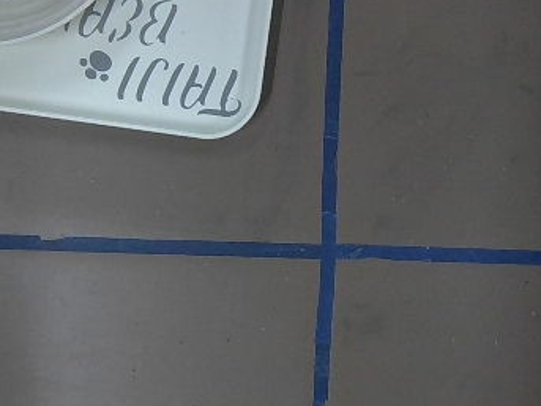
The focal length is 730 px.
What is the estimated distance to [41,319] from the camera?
1.600ft

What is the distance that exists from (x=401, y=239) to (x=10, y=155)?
0.261m

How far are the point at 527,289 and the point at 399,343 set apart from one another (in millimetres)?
93

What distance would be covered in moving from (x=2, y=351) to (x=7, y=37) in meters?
0.202

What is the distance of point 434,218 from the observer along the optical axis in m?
0.486

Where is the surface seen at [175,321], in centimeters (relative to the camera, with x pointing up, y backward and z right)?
(-7.8, -49.1, -6.2)

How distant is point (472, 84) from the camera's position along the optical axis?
1.567ft

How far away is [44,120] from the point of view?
0.480m

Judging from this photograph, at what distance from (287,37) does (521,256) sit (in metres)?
0.214

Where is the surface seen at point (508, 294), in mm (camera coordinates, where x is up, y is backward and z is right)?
(-62, -490, 160)

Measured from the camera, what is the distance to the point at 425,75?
477mm

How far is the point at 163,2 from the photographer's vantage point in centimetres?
47.3

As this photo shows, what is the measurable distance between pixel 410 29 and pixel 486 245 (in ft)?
0.501

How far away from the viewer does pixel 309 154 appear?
0.482m

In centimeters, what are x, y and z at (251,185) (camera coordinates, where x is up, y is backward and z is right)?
(1.2, -48.4, -1.2)

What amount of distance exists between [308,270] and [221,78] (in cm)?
13.9

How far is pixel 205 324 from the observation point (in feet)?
1.614

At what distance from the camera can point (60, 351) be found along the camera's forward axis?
1.606 feet
